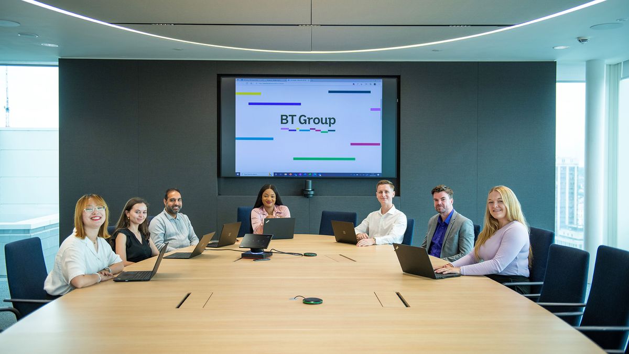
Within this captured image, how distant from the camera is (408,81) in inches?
274

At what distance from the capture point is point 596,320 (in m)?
2.54

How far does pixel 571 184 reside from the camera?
718 cm

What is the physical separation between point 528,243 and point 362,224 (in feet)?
7.04

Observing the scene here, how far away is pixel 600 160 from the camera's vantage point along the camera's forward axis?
22.0ft

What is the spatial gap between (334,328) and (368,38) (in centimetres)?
426

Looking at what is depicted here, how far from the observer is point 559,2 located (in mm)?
4461

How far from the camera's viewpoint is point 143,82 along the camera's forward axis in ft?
22.5

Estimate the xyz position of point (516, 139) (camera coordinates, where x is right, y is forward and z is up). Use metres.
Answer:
(2.84, 6.93, 0.53)

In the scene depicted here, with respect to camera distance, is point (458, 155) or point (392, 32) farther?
point (458, 155)

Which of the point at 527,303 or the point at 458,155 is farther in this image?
the point at 458,155

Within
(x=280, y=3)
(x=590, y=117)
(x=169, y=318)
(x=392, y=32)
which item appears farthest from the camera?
(x=590, y=117)

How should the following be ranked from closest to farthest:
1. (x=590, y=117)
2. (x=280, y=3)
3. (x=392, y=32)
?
(x=280, y=3)
(x=392, y=32)
(x=590, y=117)

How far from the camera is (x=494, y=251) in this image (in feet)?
11.9

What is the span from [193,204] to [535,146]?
4.89 m

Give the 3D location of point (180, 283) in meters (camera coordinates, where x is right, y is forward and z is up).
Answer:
(-0.84, 3.07, -0.67)

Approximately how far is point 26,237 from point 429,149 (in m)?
5.71

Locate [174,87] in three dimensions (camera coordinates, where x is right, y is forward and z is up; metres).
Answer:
(-1.95, 6.88, 1.25)

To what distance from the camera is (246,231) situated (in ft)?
19.9

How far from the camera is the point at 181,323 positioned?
7.30 feet

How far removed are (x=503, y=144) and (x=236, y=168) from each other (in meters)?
3.78

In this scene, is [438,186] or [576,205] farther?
[576,205]

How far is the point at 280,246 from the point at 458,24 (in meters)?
2.94
